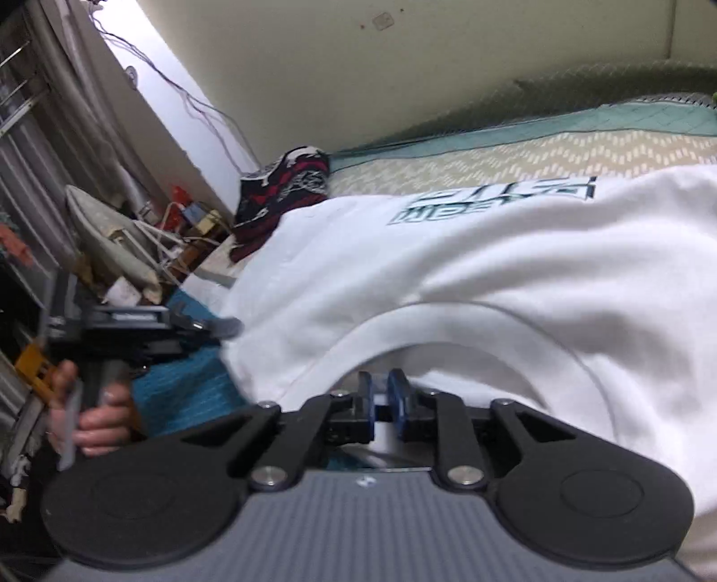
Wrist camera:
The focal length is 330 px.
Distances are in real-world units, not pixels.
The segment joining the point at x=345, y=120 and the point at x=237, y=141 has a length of 399 mm.
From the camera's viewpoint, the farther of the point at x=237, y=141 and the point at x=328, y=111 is the point at x=237, y=141.
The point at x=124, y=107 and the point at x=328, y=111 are 719 mm apart.
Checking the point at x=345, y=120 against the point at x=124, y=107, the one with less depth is the point at x=345, y=120.
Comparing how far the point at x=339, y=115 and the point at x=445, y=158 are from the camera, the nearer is the point at x=445, y=158.
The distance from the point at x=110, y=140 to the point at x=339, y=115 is 926 mm.
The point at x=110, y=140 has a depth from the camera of 814 mm.
